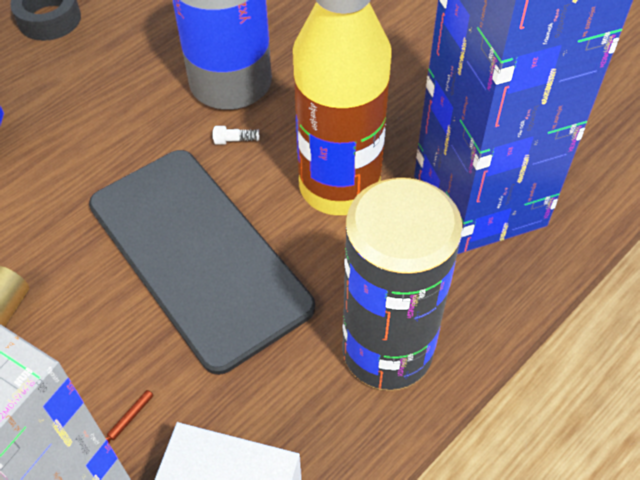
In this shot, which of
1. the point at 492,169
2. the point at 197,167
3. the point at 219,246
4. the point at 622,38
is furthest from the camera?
the point at 622,38

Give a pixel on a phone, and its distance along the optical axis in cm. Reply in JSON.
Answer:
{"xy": [202, 261], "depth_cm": 51.0}

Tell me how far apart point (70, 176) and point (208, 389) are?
0.190 meters

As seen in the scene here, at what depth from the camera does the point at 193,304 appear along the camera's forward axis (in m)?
0.492

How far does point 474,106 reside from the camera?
1.406ft

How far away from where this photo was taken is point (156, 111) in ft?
1.948

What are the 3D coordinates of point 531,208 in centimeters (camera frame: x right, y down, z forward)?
(13.1, -2.0, 50.6)

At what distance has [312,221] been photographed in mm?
537

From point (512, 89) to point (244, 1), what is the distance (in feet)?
0.646

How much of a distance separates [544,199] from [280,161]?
0.179 m

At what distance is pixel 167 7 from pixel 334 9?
0.284 meters

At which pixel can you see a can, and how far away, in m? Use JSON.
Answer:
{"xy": [397, 279], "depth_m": 0.366}

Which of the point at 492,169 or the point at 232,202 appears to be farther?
the point at 232,202

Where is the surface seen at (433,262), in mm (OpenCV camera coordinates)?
(50, 10, 362)

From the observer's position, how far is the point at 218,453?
39.7cm

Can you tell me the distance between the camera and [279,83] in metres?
0.609

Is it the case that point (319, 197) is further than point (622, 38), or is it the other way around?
point (622, 38)

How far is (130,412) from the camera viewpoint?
1.498 ft

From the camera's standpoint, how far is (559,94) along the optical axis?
42.2 centimetres
